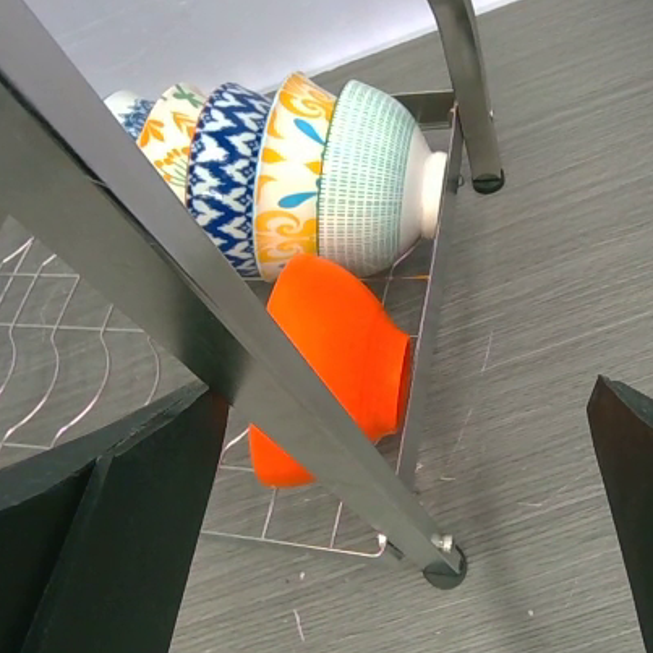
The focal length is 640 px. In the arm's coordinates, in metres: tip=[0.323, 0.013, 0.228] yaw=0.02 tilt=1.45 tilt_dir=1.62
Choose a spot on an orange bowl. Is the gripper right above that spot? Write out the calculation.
Orange bowl: pixel (328, 311)
Where the gripper would land: (514, 572)
Gap right in the image ≈ -0.056 m
Gap up in the image ≈ 0.085 m
Image right, in the arm's axes = (cos(yaw), sin(yaw)) = (cos(0.02), sin(0.02)) = (1.000, 0.020)
Image up, in the arm's axes = (-sin(yaw), cos(yaw)) = (-0.020, 1.000)
Move = gap right × image right + gap up × image up = -0.056 × (1.000, 0.020) + 0.085 × (-0.020, 1.000) = (-0.058, 0.084) m
Target = tip + move = (0.323, 0.013) + (-0.058, 0.084) = (0.265, 0.097) m
Distance to move = √((-0.058)² + 0.084²) = 0.102 m
Lined up (within 0.02 m)? 0.102 ≥ 0.02, so no
